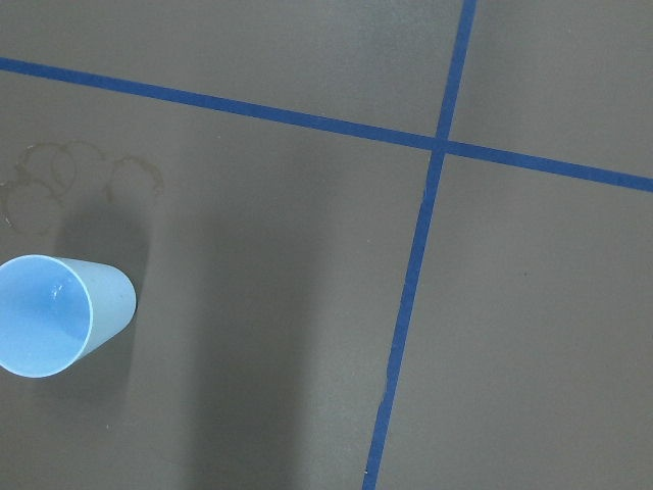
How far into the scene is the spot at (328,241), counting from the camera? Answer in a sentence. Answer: The photo places the spot at (328,241) at a depth of 36.7 cm.
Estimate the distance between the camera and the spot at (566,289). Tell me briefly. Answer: The spot at (566,289) is at a depth of 35.8 cm.
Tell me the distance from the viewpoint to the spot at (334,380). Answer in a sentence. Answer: From the viewpoint of this photo, the spot at (334,380) is 36.9 cm away.
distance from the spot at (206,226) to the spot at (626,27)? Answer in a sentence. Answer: The distance from the spot at (206,226) to the spot at (626,27) is 35.4 cm.
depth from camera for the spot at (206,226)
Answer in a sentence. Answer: The photo places the spot at (206,226) at a depth of 37.2 cm.
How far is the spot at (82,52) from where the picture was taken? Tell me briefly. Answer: The scene depth at the spot at (82,52) is 37.6 cm.
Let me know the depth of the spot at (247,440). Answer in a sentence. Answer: Looking through the camera, the spot at (247,440) is about 37.3 cm away.
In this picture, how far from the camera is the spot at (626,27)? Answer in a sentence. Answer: From the lens, the spot at (626,27) is about 35.2 cm away.
